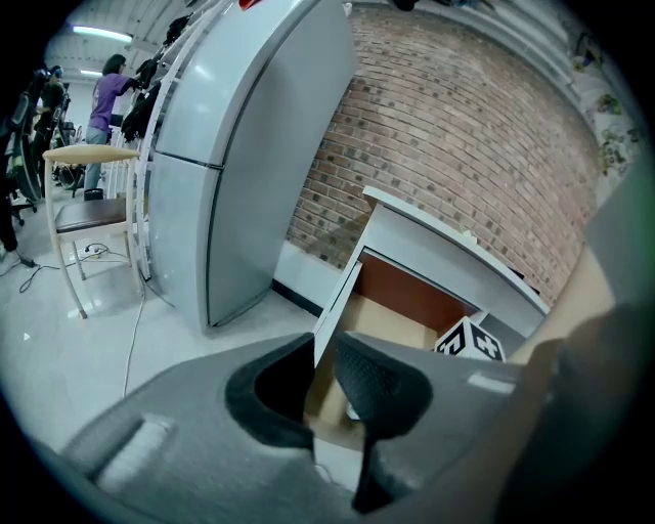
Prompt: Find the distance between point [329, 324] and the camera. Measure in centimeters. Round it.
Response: 22 centimeters

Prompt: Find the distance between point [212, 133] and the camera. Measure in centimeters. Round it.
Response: 26 centimeters

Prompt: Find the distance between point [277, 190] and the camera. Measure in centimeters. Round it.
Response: 61 centimeters

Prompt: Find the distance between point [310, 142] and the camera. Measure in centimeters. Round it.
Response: 61 centimeters

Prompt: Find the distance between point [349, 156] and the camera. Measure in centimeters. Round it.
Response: 72 centimeters

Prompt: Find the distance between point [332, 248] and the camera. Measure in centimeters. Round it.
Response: 89 centimeters

